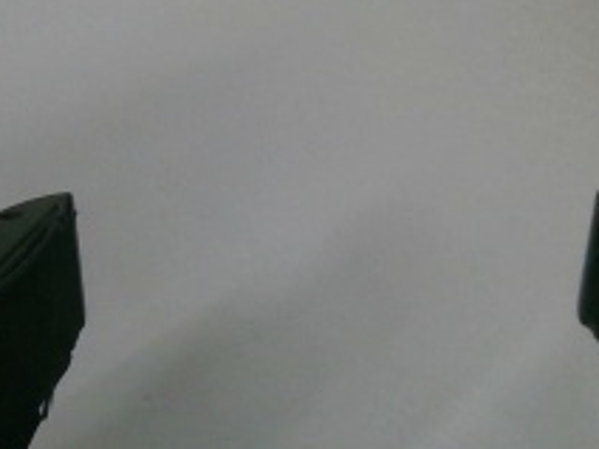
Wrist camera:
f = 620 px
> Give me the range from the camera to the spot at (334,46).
It's about 19.6 cm away.
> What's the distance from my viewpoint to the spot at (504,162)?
It's roughly 18.0 cm from the lens.
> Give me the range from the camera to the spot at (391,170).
Roughly 17.3 cm.
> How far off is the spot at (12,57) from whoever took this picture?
That's 17.4 cm.
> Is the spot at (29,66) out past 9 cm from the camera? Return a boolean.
True
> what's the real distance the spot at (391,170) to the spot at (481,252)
Straight line: 3.3 cm.
